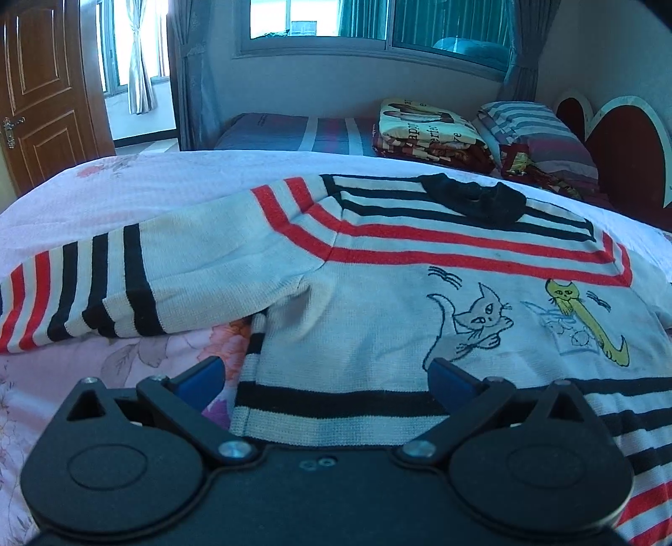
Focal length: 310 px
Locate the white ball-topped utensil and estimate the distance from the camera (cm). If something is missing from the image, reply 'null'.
null
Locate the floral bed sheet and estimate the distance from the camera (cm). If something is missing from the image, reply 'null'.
(126, 185), 35.6cm
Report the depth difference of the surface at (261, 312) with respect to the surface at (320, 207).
approx. -9.2cm
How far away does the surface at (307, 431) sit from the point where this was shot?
approx. 15.0cm
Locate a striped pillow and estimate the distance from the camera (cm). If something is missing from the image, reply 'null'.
(534, 126), 105.5cm
